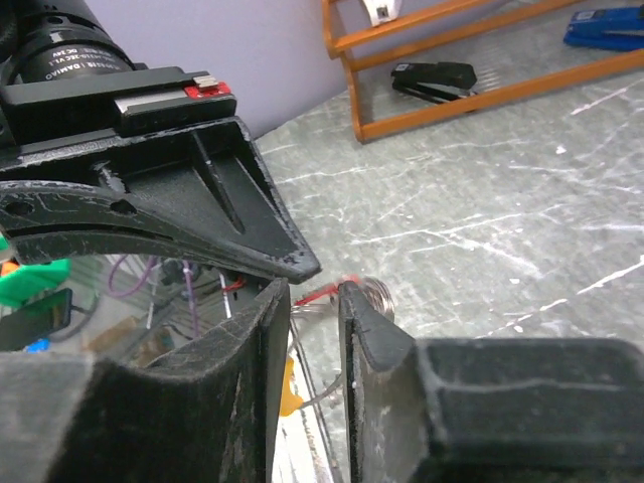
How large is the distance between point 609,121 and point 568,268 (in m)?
0.228

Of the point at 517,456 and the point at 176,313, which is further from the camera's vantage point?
the point at 176,313

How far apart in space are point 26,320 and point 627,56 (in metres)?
1.070

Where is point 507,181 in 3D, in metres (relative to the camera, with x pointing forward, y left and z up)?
(0.543, -0.245, 0.079)

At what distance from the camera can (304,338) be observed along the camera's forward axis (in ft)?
1.765

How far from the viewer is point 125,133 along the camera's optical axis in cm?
15.2

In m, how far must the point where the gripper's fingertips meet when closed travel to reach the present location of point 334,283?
0.413

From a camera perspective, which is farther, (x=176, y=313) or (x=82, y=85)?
(x=176, y=313)

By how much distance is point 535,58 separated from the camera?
0.622 meters

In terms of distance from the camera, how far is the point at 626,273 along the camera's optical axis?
441 millimetres

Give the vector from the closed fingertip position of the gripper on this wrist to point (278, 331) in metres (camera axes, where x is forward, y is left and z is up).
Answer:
(-0.034, 0.012, -0.010)

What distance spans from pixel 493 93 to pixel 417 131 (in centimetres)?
12.3

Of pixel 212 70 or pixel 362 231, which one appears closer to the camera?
pixel 362 231

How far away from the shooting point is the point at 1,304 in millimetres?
748

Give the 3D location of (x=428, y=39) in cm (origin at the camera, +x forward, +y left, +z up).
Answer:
(68.3, -17.1, 34.6)

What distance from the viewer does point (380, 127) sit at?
63.5 cm

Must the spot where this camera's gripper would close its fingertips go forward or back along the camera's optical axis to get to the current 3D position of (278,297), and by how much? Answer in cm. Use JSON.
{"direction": "back", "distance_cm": 2.6}

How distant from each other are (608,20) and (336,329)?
22.79 inches

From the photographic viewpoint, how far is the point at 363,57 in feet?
2.265

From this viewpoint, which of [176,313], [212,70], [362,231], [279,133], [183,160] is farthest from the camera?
[279,133]

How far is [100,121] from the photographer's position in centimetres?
15.5

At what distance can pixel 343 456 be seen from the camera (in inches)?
17.83

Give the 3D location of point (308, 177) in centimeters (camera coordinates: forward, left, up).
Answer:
(67.1, 3.6, 10.3)

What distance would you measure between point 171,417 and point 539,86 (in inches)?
26.10

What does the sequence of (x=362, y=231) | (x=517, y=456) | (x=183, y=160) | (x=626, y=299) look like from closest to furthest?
(x=517, y=456) < (x=183, y=160) < (x=626, y=299) < (x=362, y=231)

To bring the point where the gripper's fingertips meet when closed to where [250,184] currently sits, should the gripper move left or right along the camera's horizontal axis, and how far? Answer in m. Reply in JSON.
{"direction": "left", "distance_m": 0.033}

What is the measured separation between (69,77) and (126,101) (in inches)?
1.18
